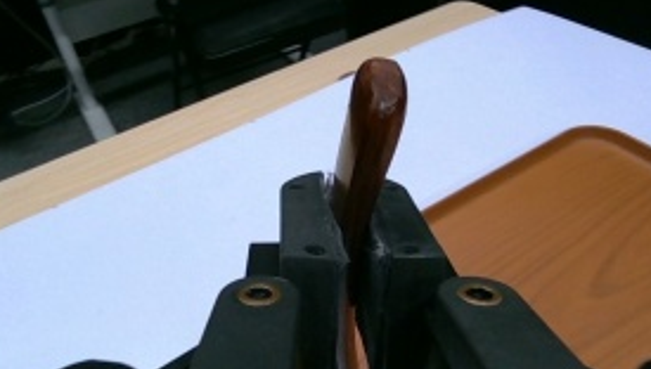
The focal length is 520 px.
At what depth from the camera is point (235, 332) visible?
6.5 cm

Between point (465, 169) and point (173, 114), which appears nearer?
point (465, 169)

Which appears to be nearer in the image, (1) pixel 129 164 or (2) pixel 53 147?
(1) pixel 129 164

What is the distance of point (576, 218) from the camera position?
38.8 centimetres

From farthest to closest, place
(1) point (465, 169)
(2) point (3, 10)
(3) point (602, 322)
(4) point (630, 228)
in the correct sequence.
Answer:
(2) point (3, 10)
(1) point (465, 169)
(4) point (630, 228)
(3) point (602, 322)

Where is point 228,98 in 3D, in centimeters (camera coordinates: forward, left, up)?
(58.5, 11.0, 9.7)

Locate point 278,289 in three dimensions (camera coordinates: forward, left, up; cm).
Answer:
(7.5, 0.7, -1.6)

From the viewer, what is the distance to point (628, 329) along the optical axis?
317 mm

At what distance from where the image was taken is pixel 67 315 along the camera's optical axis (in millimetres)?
345

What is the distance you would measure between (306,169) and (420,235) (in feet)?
1.197

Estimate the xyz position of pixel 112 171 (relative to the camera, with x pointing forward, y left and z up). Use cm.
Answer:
(49.5, 20.8, 1.3)

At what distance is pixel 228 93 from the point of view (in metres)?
0.595

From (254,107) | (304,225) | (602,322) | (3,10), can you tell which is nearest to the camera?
(304,225)

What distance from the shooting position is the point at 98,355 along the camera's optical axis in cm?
32.1

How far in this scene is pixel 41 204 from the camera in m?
0.464

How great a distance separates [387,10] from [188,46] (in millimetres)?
570

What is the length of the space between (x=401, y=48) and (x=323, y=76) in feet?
0.366

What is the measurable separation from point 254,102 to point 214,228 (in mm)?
210

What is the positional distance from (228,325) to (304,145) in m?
0.414

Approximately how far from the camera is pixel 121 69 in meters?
1.977

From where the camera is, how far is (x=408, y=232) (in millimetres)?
89

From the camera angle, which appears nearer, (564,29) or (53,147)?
(564,29)

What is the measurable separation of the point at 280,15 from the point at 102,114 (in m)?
0.799
